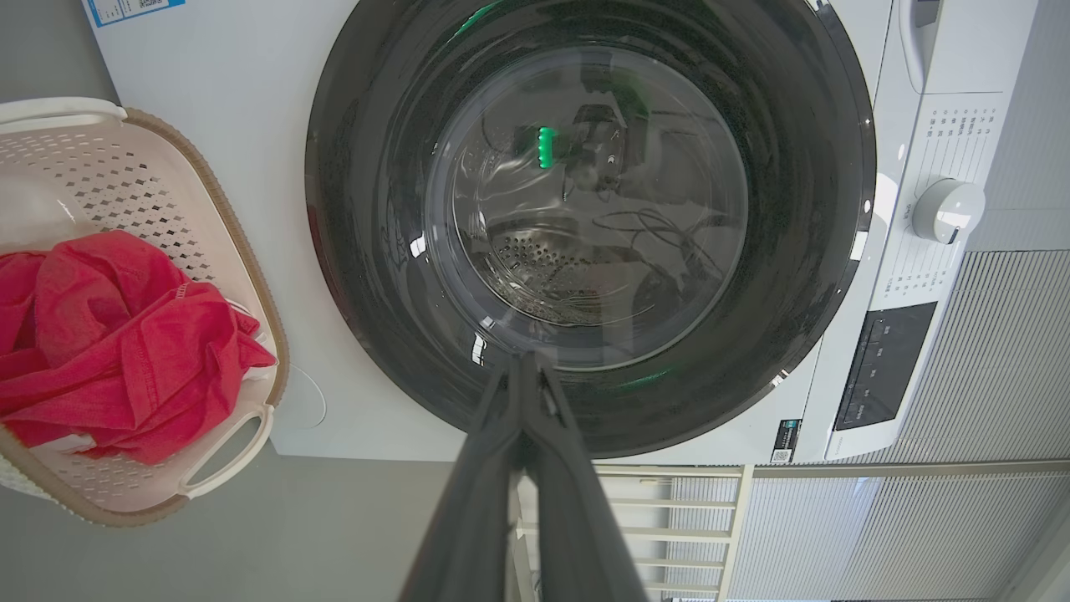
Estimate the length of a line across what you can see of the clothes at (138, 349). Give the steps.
Real size ≈ 18.5 cm
Edge pixels: (138, 237), (138, 461)
Size in the image = 461 - 237 = 224 px
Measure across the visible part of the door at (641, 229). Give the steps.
Real size ≈ 42.9 cm
Edge pixels: (313, 229), (863, 229)
Size in the image = 863 - 313 = 550 px
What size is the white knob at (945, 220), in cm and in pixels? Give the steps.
Real size ≈ 5.1 cm
Edge pixels: (940, 243), (955, 179)
Size in the image = √((955 - 940)² + (243 - 179)²) = 66 px
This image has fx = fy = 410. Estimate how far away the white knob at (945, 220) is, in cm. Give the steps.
Distance from the camera = focal length × real size / size in the image = 410 × 5.1 / 66 = 31.7 cm
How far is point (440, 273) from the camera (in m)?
0.41
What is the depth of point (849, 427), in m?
0.43
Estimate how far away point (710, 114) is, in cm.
31.2
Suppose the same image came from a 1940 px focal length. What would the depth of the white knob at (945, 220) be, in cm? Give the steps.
Distance from the camera = focal length × real size / size in the image = 1940 × 5.1 / 66 = 149.9 cm
